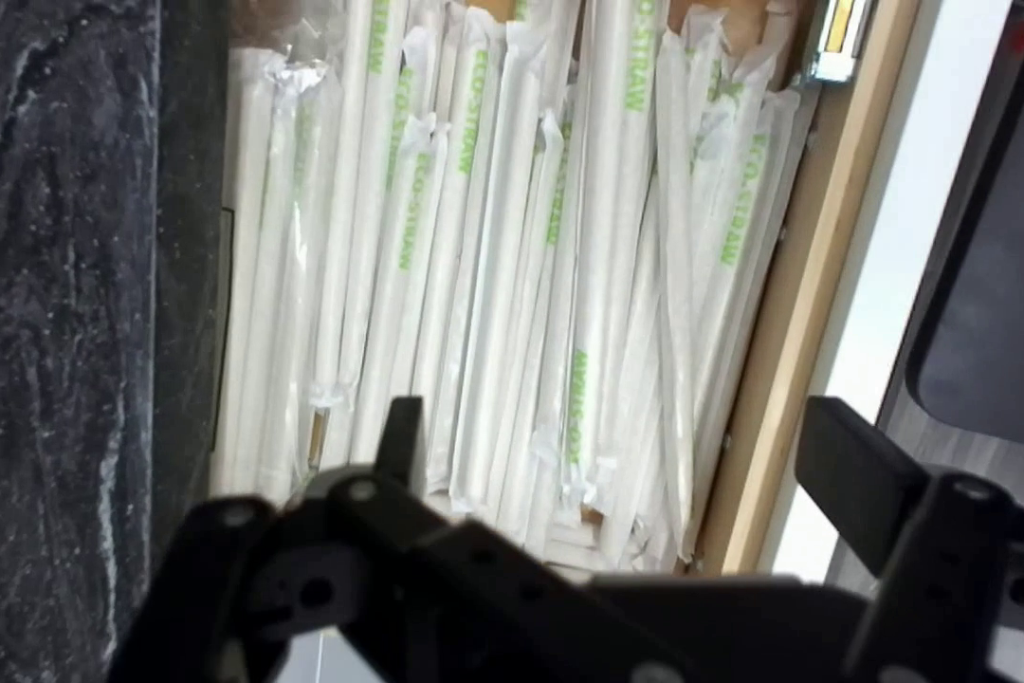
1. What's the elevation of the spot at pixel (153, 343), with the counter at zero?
0.0 cm
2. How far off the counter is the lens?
20.9 cm
